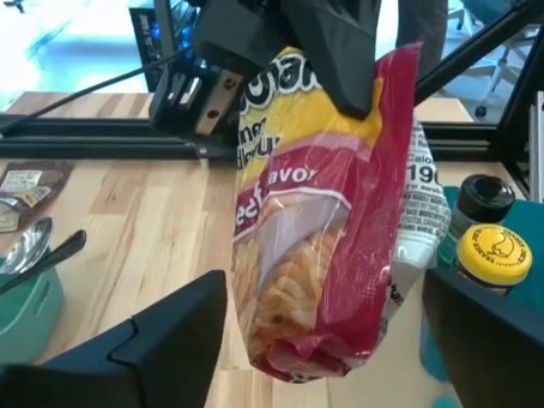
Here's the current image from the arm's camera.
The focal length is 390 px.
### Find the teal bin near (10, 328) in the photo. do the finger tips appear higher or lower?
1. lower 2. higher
2

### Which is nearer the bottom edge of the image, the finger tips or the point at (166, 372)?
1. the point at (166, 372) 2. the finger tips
1

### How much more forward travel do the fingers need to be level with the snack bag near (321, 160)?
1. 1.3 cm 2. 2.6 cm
1

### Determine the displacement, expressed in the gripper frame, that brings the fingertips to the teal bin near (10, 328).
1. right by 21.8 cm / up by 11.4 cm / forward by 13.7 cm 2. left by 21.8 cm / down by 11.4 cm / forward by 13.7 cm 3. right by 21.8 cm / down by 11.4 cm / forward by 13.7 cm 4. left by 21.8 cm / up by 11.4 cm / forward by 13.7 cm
2

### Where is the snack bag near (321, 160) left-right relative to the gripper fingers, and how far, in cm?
left by 0.3 cm

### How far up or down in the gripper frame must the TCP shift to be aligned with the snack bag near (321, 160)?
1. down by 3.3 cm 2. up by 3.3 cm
2

